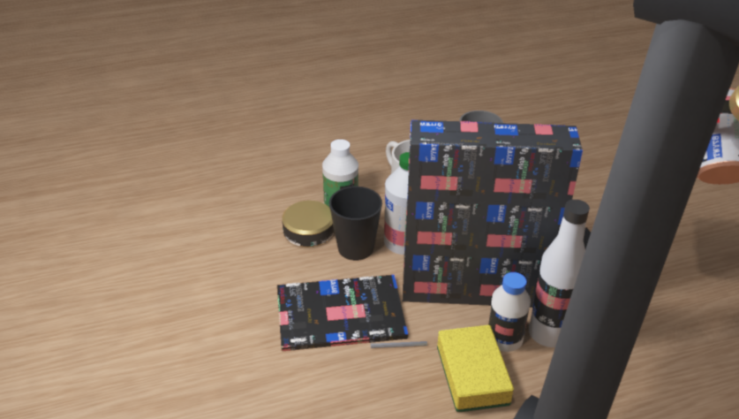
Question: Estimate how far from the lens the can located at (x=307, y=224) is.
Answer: It's about 128.4 cm away.

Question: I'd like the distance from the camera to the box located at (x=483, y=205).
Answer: 107.7 cm or so.

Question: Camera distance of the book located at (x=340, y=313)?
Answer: Approximately 116.9 cm.

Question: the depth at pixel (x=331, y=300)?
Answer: Its depth is about 118.9 cm.

